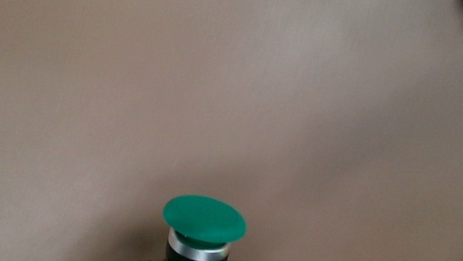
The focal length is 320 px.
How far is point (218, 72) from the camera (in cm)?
30.1
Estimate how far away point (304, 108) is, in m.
0.301
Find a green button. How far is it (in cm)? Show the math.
Pixel: (203, 218)
Edges: (164, 214), (245, 223)
Apparent size = sqrt((245 - 164)^2 + (223 - 214)^2) = 81 px
True size ≈ 3.7 cm
Distance from the camera = focal length * true size / apparent size = 320 * 3.7 / 81 = 14.6 cm
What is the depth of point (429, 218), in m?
0.308
